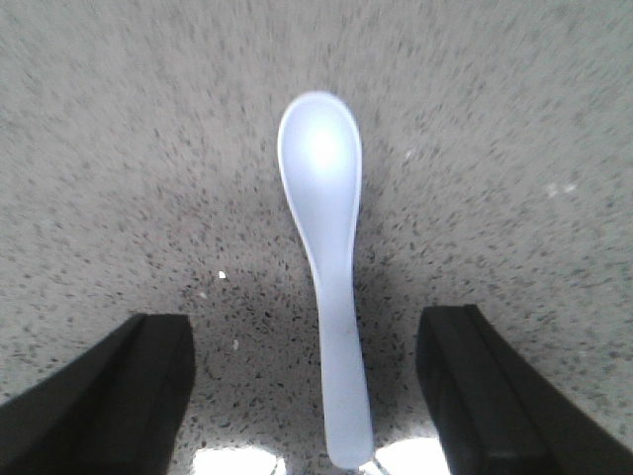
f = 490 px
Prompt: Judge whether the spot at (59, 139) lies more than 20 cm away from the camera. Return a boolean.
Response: True

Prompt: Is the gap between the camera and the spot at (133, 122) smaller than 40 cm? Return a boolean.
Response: True

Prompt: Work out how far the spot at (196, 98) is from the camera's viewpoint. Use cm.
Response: 25

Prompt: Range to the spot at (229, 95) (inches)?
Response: 10

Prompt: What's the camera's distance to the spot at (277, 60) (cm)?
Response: 25

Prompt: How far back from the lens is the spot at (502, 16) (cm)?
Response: 25

